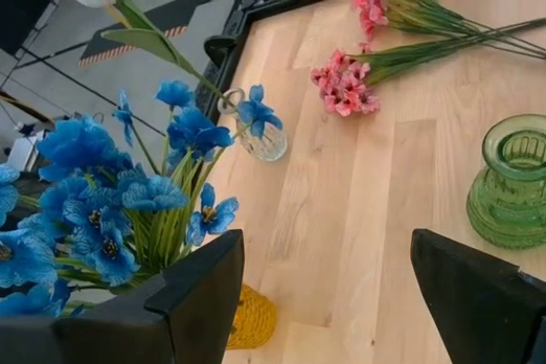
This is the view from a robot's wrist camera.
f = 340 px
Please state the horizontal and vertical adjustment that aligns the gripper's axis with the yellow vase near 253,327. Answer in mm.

left: 54 millimetres; down: 191 millimetres

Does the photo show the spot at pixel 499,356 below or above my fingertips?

below

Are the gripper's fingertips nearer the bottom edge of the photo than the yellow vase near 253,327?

no

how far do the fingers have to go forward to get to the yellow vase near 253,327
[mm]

178 millimetres

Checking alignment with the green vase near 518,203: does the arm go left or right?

right

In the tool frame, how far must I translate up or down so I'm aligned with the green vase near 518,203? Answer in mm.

down: 36 millimetres

